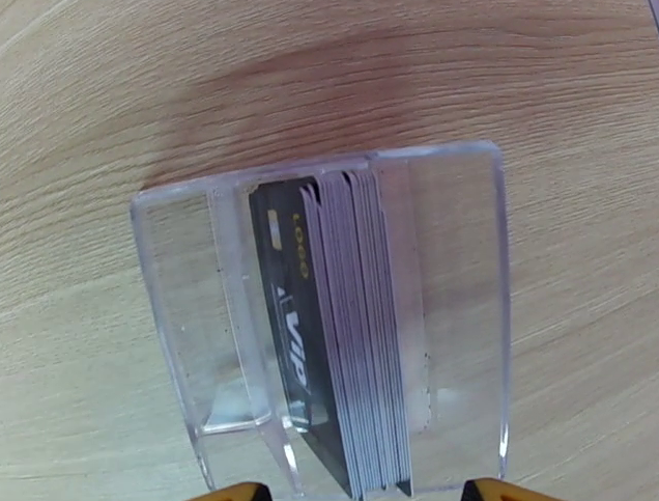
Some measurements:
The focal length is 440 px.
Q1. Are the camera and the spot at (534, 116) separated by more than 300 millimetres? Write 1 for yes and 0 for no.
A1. 0

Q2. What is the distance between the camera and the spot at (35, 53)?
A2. ~145 millimetres

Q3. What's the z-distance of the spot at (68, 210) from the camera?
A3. ~158 millimetres

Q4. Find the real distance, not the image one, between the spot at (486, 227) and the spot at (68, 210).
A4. ~174 millimetres

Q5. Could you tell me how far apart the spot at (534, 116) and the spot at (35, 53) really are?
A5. ~223 millimetres

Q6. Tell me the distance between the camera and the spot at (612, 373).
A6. ~184 millimetres

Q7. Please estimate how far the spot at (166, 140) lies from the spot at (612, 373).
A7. ~236 millimetres

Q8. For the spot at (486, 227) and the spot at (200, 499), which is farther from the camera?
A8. The spot at (486, 227)

